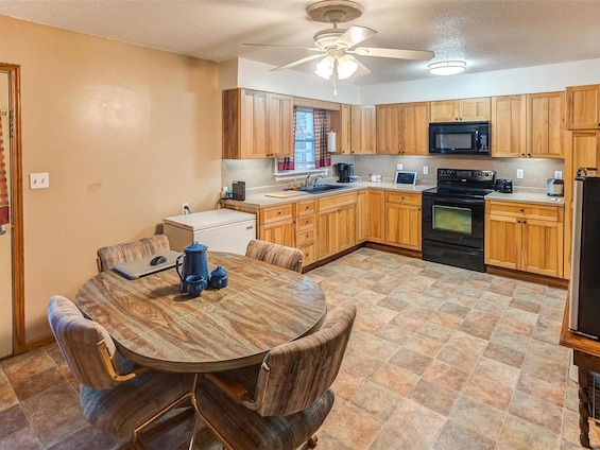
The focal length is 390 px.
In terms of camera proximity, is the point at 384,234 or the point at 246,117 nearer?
the point at 246,117

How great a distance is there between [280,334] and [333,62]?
6.27ft

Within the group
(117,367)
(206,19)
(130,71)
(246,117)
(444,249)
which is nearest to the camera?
(117,367)

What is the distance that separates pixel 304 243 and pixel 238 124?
1564 mm

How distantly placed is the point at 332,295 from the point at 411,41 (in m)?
2.51

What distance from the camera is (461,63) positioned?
4151mm

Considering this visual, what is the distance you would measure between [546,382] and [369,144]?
411 cm

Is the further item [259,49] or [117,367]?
[259,49]

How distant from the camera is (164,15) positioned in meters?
2.76

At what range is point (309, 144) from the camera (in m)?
5.66

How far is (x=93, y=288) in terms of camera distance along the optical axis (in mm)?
2121

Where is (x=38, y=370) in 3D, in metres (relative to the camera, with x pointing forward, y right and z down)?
(2.80, -1.84, 1.03)

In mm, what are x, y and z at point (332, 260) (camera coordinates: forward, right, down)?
(5358, 450, 485)

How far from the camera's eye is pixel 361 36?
2222 millimetres

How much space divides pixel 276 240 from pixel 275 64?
6.49 feet

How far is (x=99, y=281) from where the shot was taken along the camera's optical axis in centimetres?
221

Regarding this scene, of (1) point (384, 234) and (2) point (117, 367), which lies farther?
(1) point (384, 234)

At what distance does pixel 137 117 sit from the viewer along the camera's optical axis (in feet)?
11.9

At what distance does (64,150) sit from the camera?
10.4ft

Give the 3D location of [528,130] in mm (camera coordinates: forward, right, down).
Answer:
(4577, 2677, -1113)

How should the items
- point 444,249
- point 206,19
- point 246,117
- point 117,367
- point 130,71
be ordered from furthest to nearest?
point 444,249 > point 246,117 > point 130,71 > point 206,19 > point 117,367

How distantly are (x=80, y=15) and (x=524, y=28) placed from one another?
131 inches

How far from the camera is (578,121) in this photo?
3826mm
